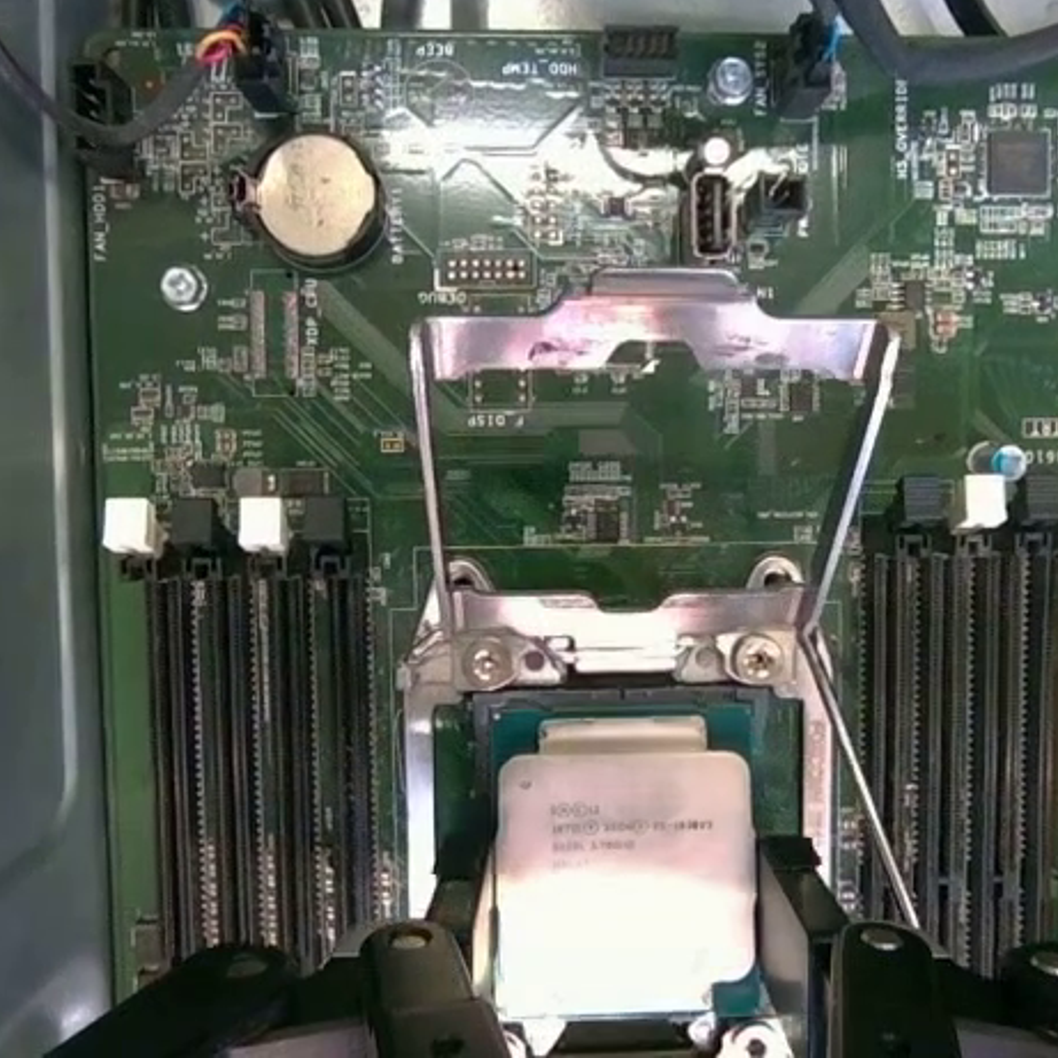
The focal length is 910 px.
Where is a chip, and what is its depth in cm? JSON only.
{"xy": [1017, 152], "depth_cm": 16.1}
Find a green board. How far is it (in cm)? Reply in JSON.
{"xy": [629, 485], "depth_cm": 16.0}
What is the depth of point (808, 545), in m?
0.162
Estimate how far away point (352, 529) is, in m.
0.158
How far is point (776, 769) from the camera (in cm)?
16.1
